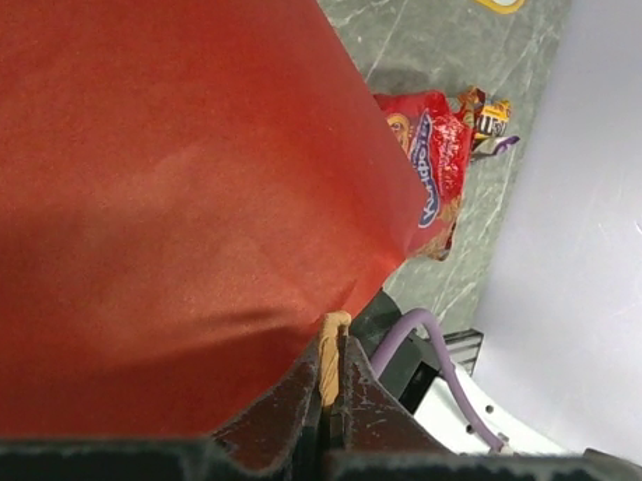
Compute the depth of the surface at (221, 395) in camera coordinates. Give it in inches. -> 6
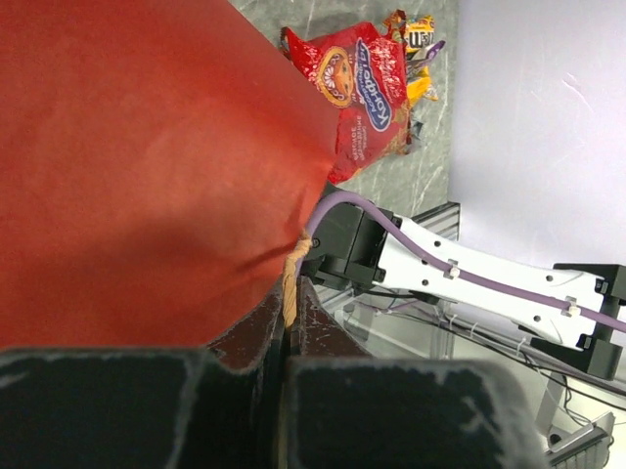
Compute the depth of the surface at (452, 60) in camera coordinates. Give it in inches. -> 30
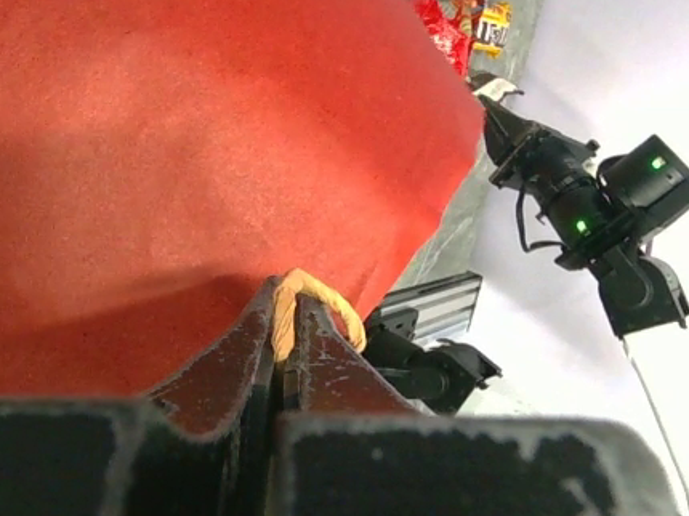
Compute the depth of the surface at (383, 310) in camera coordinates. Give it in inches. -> 30
